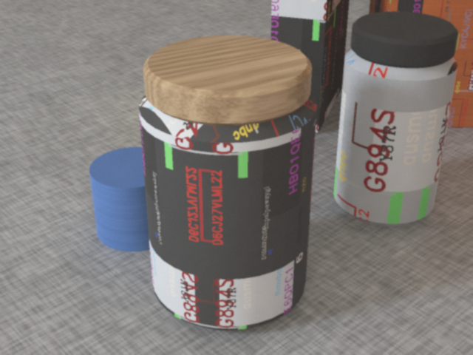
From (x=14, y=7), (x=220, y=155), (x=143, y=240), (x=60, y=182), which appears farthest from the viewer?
(x=14, y=7)

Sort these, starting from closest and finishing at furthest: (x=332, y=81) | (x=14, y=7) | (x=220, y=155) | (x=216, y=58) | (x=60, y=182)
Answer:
(x=220, y=155), (x=216, y=58), (x=60, y=182), (x=332, y=81), (x=14, y=7)

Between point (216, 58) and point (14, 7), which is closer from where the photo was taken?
point (216, 58)

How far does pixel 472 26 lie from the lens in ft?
1.557

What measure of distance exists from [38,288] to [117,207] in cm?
5.8

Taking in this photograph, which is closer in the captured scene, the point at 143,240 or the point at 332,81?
the point at 143,240

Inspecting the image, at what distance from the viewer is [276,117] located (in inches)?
10.58

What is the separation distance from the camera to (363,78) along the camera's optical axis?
1.169 feet

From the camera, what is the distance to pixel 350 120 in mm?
375

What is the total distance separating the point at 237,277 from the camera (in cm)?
29.8

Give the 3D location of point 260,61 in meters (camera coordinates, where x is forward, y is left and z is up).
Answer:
(0.287, -0.010, 0.049)

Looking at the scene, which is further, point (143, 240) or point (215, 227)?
point (143, 240)

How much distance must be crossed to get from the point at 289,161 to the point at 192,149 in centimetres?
4.1

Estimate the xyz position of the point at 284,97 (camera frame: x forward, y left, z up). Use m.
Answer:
(0.267, -0.019, 0.032)

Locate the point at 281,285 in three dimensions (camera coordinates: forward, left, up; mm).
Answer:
(311, -21, -50)

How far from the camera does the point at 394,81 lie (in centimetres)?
34.7

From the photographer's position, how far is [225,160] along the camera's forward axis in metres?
0.268

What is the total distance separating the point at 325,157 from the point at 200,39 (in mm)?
185

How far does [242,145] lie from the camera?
266mm

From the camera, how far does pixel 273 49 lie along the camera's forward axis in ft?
0.985

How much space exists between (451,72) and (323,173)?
0.408 ft

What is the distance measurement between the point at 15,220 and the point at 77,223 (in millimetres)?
38

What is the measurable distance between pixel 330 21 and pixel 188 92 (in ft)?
0.816
